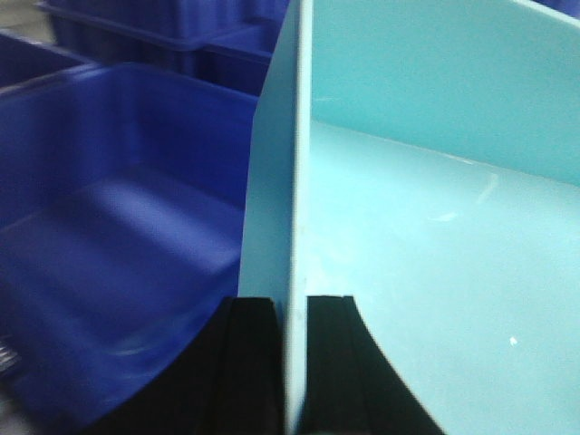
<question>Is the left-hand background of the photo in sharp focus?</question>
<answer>No, the left-hand background is blurred.</answer>
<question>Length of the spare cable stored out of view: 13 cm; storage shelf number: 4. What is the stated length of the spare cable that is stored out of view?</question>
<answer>The stated length of the spare cable is 13 cm.</answer>
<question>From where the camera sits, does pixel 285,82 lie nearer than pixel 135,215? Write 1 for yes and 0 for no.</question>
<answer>1</answer>
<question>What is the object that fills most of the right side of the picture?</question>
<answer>A light teal bin</answer>
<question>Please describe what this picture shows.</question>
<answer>The picture shows a close view of a light teal bin on the right, blurred dark blue bins on the left and in the background, and black gripper parts at the bottom edge.</answer>
